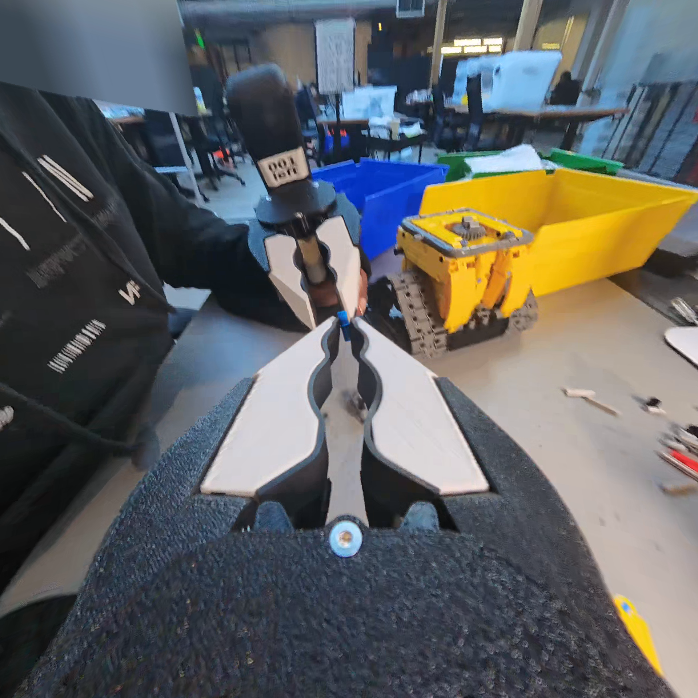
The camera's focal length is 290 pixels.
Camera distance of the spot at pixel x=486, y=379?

Approx. 28.1 centimeters.

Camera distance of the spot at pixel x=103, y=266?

Approx. 26.0 centimeters.

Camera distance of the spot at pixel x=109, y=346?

Approx. 25.1 centimeters.

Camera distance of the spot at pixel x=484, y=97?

Approx. 345.9 centimeters.

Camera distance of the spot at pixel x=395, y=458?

Approx. 7.0 centimeters.

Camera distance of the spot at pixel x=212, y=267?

Approx. 38.8 centimeters.

